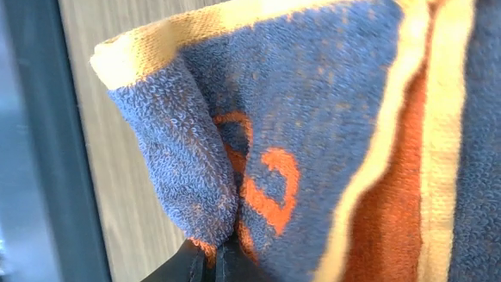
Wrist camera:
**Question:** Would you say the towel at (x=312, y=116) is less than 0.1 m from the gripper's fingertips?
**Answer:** Yes.

